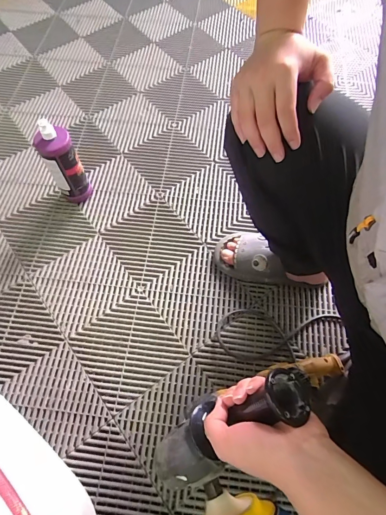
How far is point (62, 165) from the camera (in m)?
0.803
